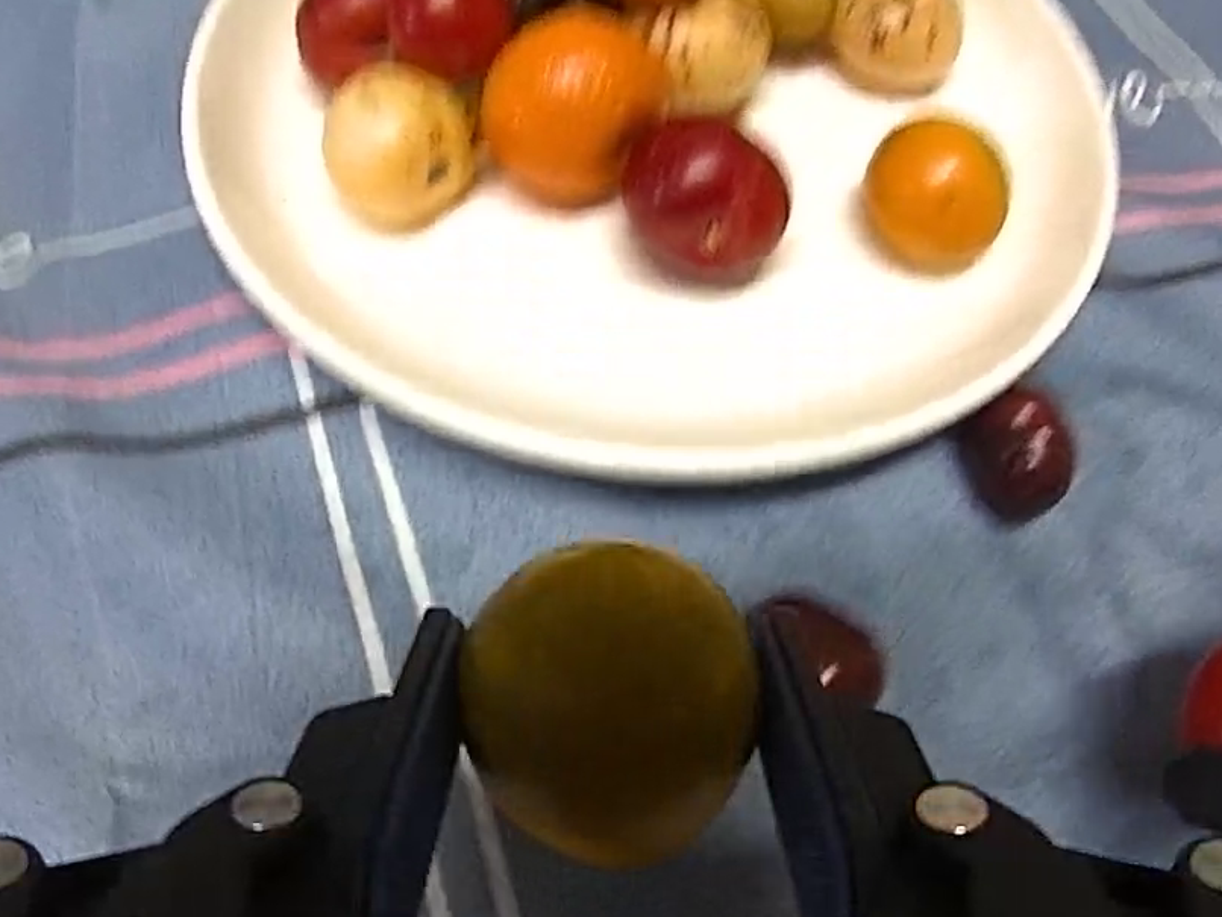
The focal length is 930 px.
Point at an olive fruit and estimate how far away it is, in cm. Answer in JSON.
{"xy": [610, 702], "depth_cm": 9.8}
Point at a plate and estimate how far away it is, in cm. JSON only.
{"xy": [455, 358], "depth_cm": 20.8}
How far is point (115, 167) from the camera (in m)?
0.245
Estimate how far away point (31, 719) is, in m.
0.170
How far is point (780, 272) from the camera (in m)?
0.229
